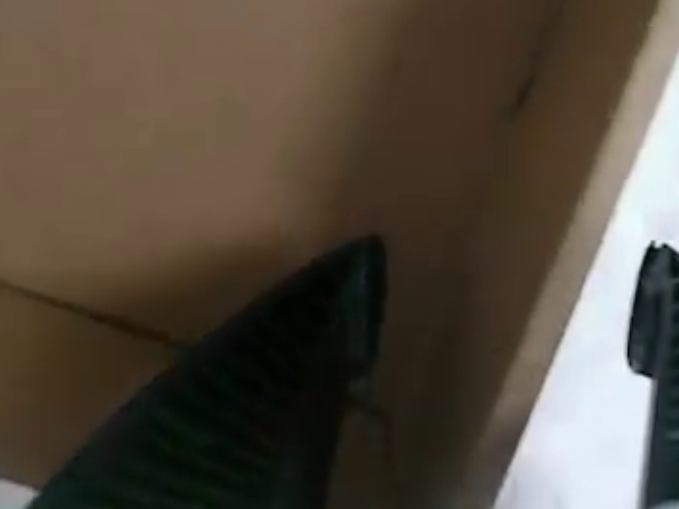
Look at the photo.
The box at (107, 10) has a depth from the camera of 0.15 meters.
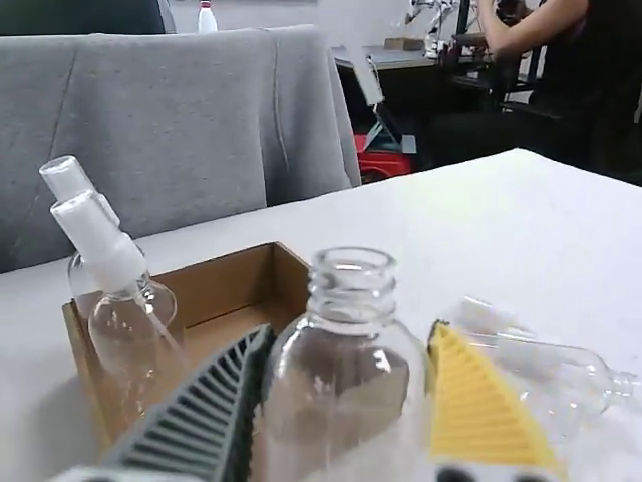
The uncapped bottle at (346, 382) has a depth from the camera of 0.10 meters.
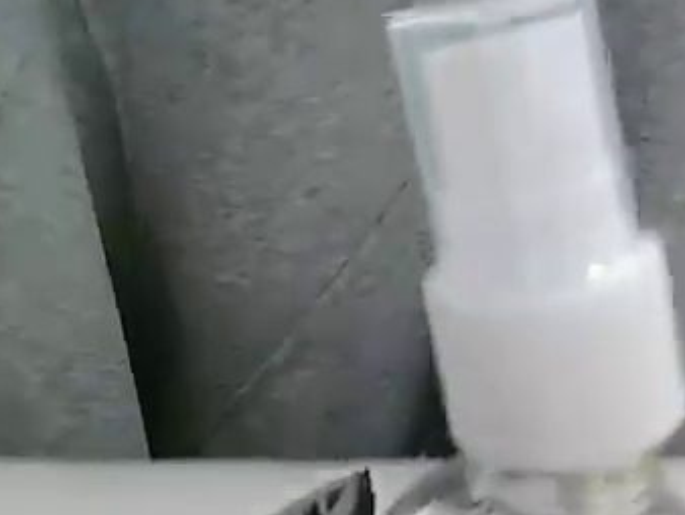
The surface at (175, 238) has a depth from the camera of 0.29 meters.
